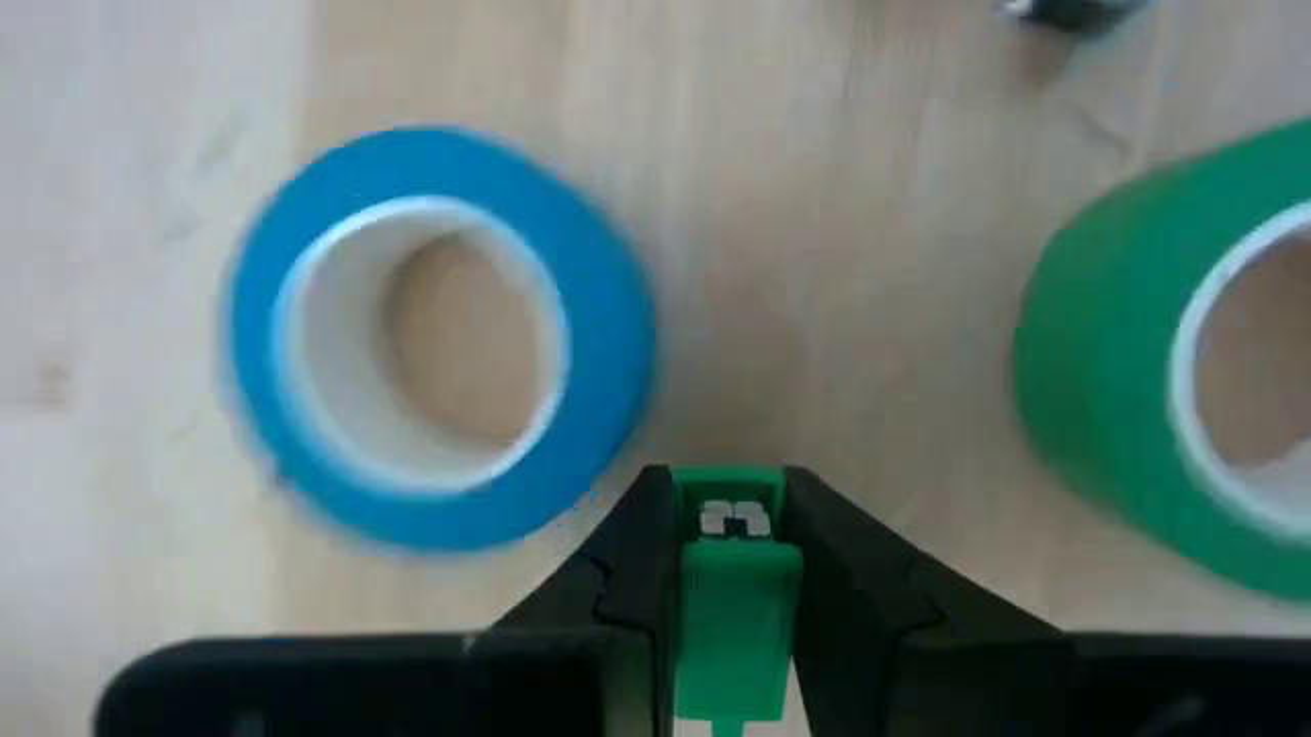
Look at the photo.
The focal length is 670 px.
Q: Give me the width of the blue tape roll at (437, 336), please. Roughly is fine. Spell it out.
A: Six centimetres
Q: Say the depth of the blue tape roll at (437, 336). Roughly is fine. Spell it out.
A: Twelve centimetres
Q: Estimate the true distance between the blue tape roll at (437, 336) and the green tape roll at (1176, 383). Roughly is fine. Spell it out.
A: Eleven centimetres
